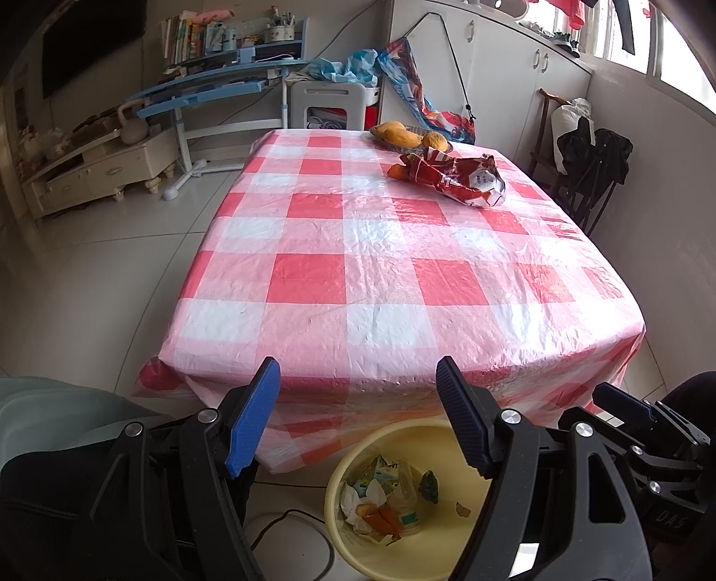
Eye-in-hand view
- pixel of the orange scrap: (396, 171)
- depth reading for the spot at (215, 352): 15.1 cm.
